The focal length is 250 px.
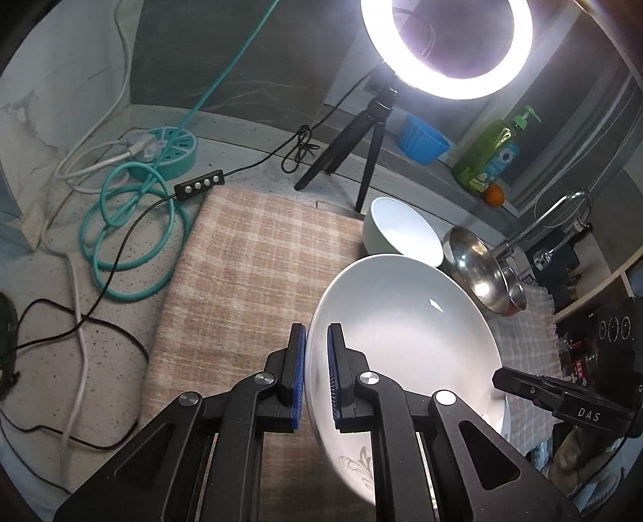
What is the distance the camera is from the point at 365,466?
101 mm

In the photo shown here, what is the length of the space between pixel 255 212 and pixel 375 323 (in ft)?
0.620

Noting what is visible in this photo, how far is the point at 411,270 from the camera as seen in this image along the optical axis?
181 millimetres

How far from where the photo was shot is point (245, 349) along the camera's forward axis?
0.195 m

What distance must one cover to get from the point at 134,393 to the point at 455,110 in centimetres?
75.5

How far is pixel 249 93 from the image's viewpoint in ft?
1.051

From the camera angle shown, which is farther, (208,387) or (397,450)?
(208,387)

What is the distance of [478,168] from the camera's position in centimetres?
44.2

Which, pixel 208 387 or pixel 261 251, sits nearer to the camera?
pixel 208 387

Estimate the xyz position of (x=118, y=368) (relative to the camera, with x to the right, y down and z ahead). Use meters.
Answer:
(-0.183, 0.093, 0.159)

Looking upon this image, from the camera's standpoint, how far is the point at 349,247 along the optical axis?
30.7cm

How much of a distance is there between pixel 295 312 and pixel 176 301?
110 millimetres

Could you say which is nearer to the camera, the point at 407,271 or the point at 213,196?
the point at 407,271

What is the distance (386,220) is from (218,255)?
185 mm

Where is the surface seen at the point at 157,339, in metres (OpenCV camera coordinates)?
(-0.129, 0.059, 0.163)

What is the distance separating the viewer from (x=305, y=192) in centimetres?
38.3

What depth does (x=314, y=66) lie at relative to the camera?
0.934 ft

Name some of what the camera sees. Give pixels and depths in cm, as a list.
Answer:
- checked cloth (249,281): 22.9 cm
- white plate (405,341): 17.2 cm
- blue cup (421,139): 39.7 cm
- soap bottle (490,155): 40.7 cm
- tripod (382,102): 26.1 cm
- round power strip (172,152): 28.3 cm
